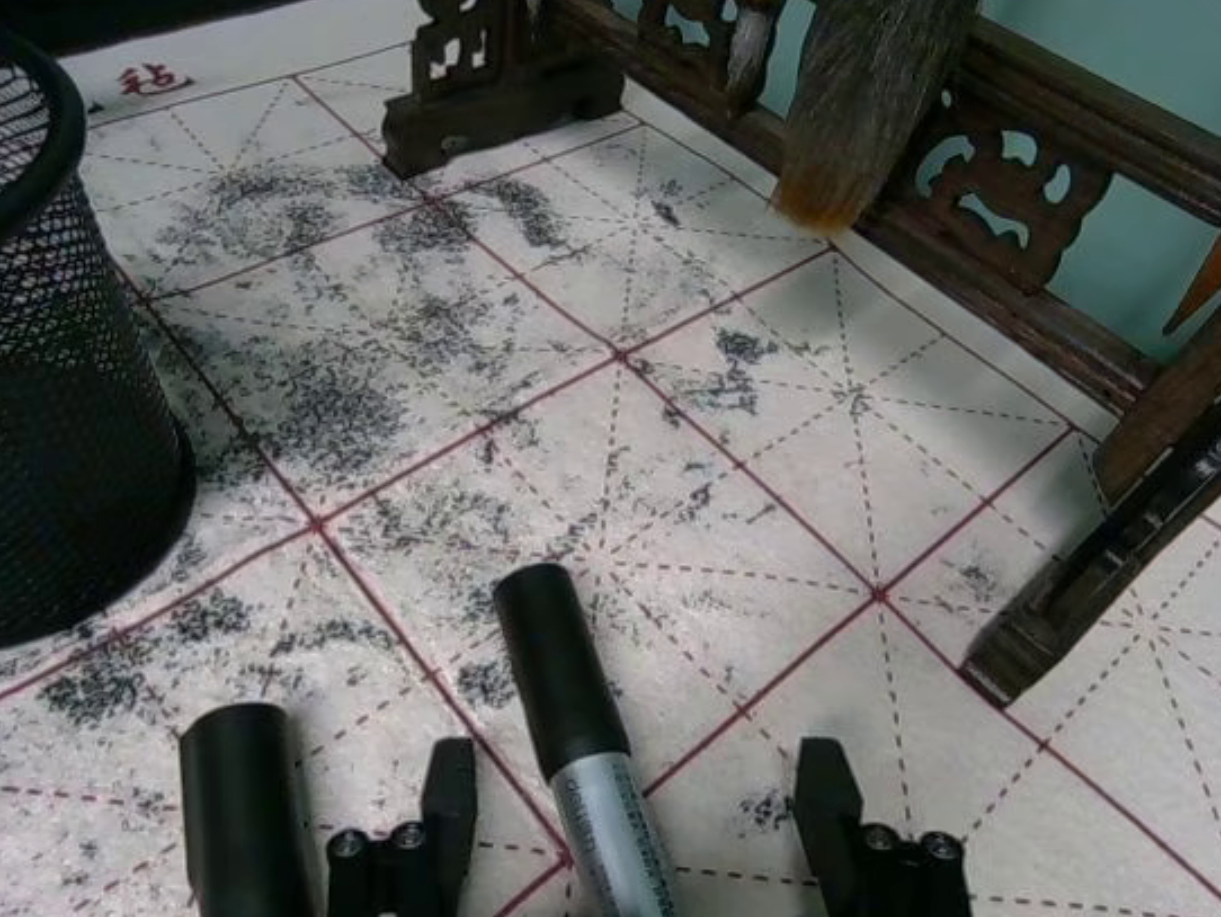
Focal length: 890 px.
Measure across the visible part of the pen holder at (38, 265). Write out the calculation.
Real size ≈ 12.0 cm
Edge pixels: (38, 50), (38, 636)
Size in the image = 636 - 50 = 586 px
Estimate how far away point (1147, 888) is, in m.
0.186
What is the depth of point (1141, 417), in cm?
19.5
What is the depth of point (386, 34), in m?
0.380
